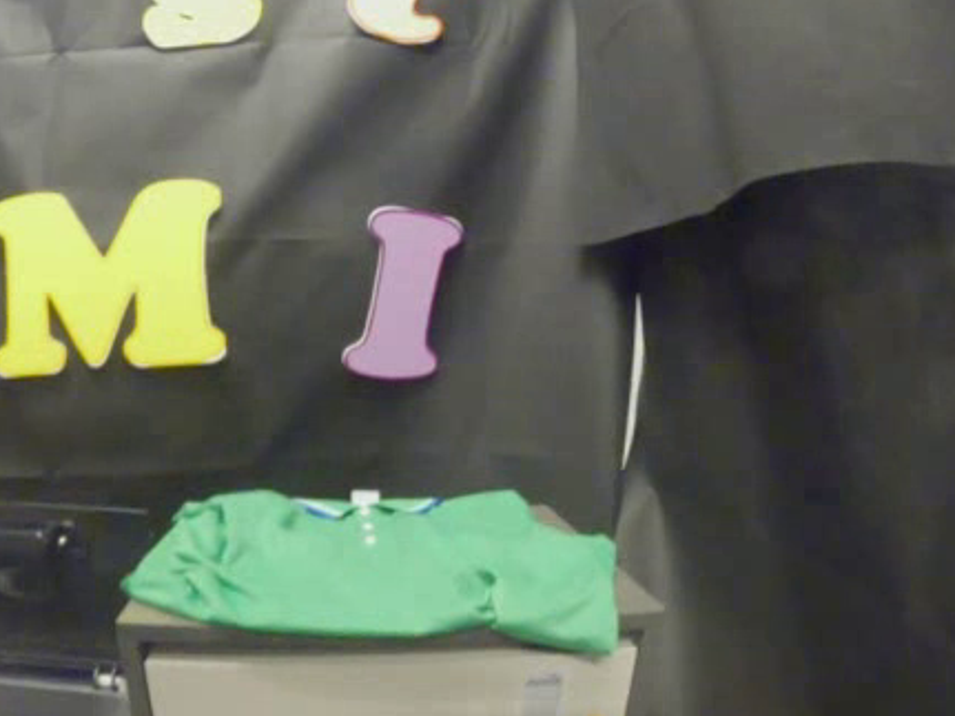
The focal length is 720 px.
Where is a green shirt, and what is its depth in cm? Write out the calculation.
Pixel: (413, 566)
Endpoints: (156, 546), (611, 576)
Size in the image = √((611 − 156)² + (576 − 546)²) = 456 px
Real size ≈ 34.0 cm
Depth = focal length × real size ÷ size in the image = 720 × 34.0 ÷ 456 = 53.7 cm
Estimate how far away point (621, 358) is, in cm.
101.0
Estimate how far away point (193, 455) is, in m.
1.041
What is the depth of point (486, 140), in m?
0.992
